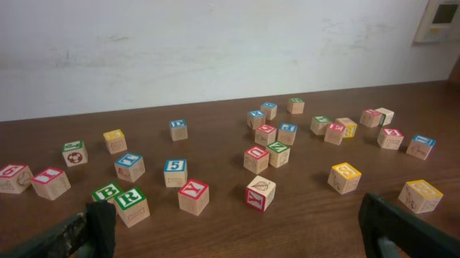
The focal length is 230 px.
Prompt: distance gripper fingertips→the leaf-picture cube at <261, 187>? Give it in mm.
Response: 227

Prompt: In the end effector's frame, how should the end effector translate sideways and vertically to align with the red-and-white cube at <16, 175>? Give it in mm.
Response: 305 left, then 133 down

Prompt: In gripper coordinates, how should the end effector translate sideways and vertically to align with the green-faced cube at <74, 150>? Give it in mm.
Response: 257 left, then 127 down

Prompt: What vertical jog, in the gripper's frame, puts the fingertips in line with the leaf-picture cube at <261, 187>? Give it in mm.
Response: 136 down

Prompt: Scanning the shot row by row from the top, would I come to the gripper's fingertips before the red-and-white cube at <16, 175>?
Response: No

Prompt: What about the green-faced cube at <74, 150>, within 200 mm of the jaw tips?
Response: No

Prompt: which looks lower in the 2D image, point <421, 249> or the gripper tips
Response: Point <421, 249>

